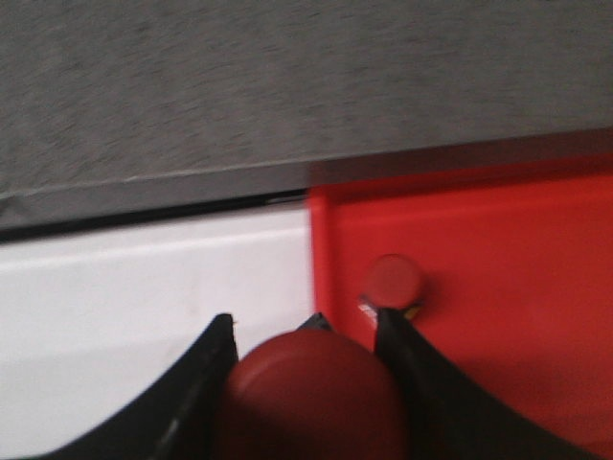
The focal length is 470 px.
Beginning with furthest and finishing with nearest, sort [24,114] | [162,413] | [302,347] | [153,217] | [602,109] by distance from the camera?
[153,217], [24,114], [602,109], [302,347], [162,413]

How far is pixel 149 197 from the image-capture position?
369 mm

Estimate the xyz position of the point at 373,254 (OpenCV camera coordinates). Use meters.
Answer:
(0.059, 0.030, 0.399)

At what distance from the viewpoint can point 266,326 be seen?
0.39 meters

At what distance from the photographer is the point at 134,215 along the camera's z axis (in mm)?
442

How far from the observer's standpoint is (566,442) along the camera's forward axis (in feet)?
0.20

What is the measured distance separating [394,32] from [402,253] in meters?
0.18

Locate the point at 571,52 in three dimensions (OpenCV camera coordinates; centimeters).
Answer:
(19.5, -12.1, 34.6)

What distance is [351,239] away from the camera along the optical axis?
1.332 ft

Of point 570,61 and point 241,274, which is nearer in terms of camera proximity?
point 570,61

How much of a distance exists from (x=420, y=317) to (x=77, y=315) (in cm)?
28.9

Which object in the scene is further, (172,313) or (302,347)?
(172,313)

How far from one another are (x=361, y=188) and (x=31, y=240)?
1.016 feet

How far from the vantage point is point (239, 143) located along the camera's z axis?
347 millimetres

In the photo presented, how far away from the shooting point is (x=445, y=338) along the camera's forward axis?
1.199 ft

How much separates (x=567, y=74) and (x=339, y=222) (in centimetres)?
20.3

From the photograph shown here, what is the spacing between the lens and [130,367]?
38.3 centimetres

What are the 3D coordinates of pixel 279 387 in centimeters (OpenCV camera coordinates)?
(-0.5, 3.2, 8.9)

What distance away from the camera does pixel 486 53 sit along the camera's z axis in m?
0.35

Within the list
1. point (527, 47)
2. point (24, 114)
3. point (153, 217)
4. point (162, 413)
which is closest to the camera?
point (162, 413)

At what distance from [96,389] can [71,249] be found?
0.429ft

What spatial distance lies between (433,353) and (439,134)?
0.865ft

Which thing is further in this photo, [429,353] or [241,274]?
[241,274]
